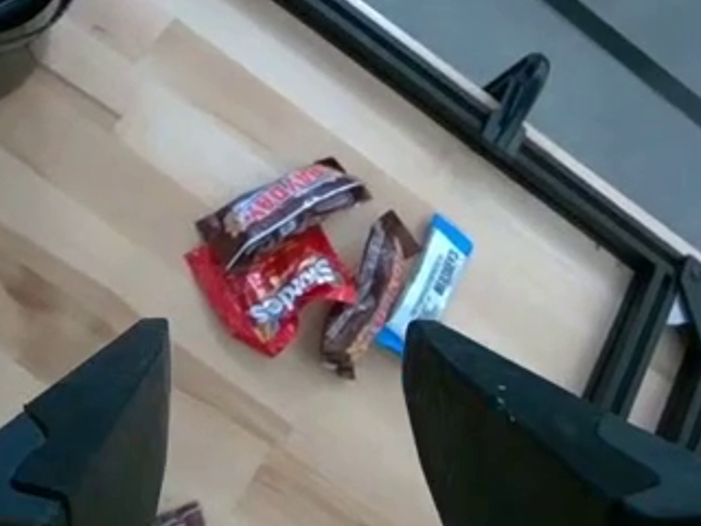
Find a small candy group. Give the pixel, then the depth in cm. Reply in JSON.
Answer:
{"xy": [323, 266], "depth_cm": 40.0}

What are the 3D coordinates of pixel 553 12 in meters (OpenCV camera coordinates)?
(0.460, -0.581, 1.712)

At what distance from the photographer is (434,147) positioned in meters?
0.47

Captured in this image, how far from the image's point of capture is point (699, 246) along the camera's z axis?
1.71 metres

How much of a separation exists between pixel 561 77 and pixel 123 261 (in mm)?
1484

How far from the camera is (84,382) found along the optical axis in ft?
0.26

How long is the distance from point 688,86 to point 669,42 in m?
0.12

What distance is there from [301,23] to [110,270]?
0.20m

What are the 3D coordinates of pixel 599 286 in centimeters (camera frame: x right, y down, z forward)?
(15.8, 1.4, 49.2)

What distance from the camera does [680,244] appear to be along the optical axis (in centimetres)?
51.7

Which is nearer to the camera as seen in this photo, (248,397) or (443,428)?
(443,428)

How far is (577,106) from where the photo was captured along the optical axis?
1.67m

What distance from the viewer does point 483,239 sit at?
0.47 meters

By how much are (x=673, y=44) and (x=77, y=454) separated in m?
2.02

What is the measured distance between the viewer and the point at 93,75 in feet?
1.29

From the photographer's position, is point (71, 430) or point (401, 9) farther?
point (401, 9)

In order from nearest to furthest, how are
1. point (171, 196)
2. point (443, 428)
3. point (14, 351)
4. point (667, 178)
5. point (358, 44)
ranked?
1. point (443, 428)
2. point (14, 351)
3. point (171, 196)
4. point (358, 44)
5. point (667, 178)

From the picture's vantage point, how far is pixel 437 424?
0.10 meters
